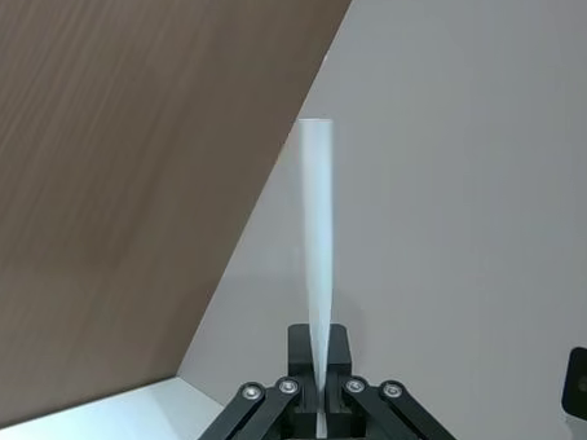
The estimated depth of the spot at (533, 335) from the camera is 65.4 centimeters.
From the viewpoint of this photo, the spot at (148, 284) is 67.3 centimeters away.
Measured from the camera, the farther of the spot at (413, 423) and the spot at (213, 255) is the spot at (213, 255).
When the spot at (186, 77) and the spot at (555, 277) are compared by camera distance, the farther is the spot at (555, 277).
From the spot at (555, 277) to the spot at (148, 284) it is 53.0 centimeters.
